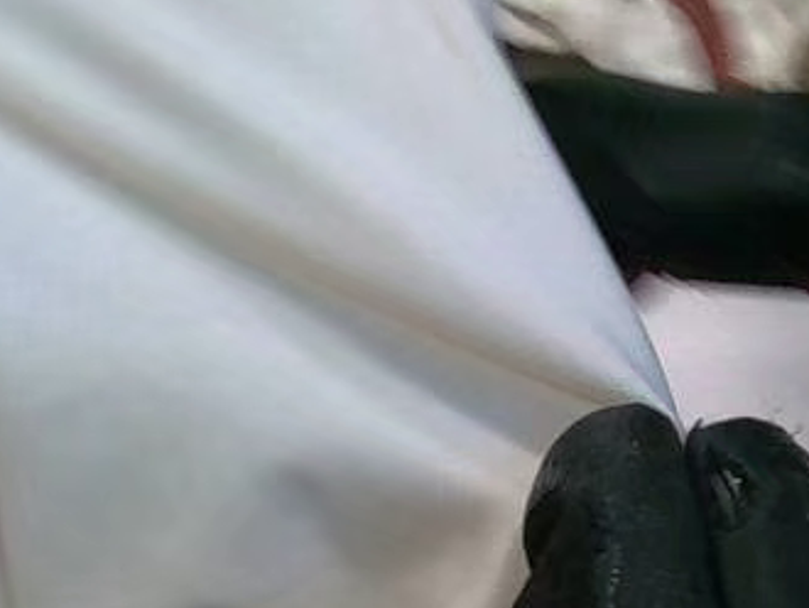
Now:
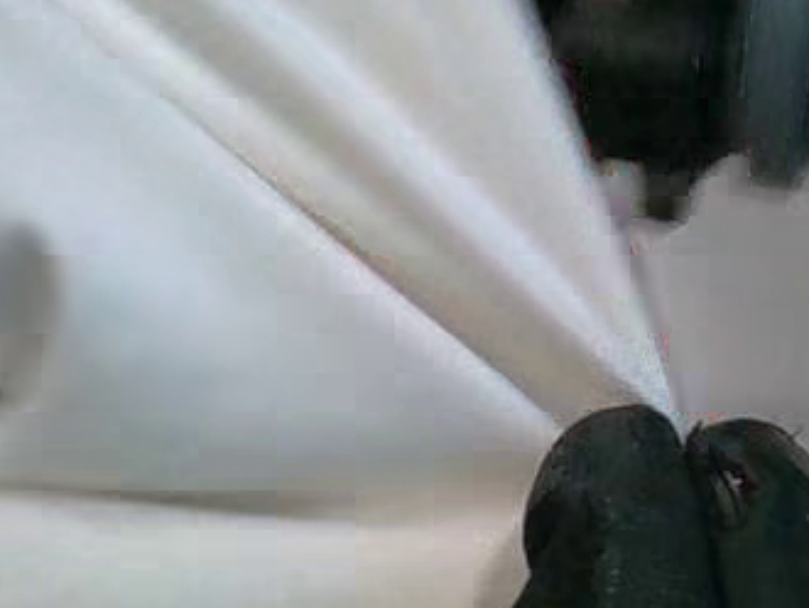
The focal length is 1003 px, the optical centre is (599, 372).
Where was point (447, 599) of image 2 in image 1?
out of view
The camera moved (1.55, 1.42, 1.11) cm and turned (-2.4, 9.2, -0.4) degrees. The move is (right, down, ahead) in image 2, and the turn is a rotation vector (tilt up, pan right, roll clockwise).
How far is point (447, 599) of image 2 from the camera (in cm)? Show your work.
Same point in image 1: out of view, so can't triangulate
Estimated depth ≈ 9.8 cm
